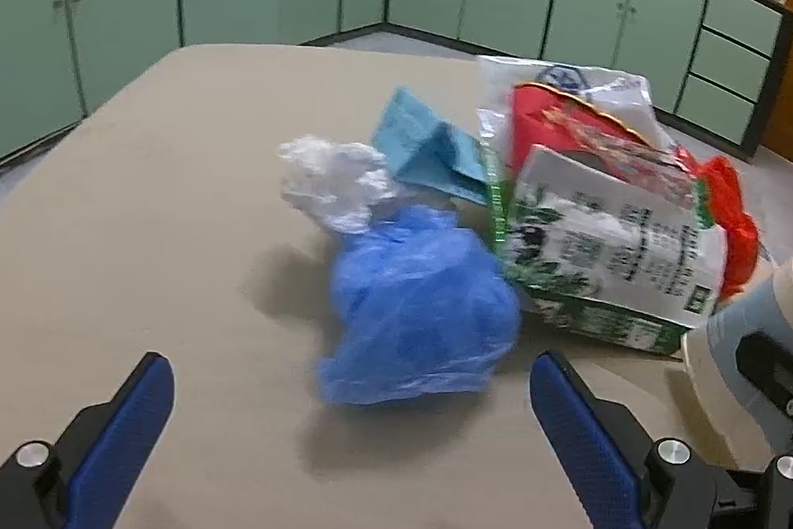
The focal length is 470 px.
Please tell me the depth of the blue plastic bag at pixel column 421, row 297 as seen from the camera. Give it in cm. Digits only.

14.1

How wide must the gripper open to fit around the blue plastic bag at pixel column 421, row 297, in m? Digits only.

0.064

